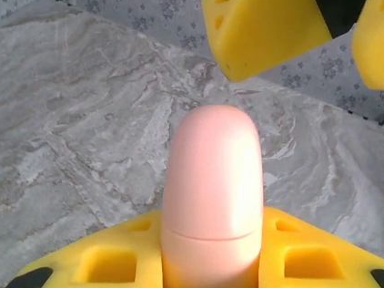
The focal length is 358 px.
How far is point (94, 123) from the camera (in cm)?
48.8
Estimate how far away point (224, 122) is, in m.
0.071
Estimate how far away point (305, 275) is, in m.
0.072
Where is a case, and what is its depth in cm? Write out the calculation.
Location: (211, 189)
Endpoints: (161, 210), (263, 210)
Apparent span = 263 - 161 = 102 px
Physical span ~ 2.0 cm
Distance from the camera = focal length * physical span / apparent span = 358 * 2.0 / 102 = 7.0 cm
